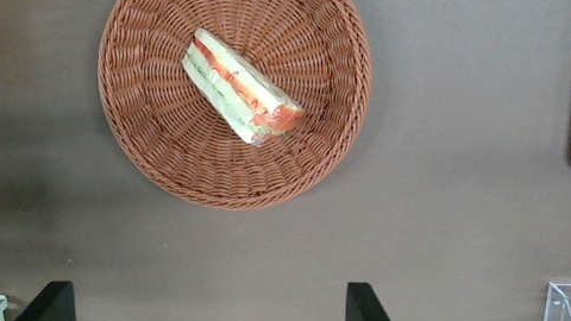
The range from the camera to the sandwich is 45.1cm.
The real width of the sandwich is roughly 5.6cm.
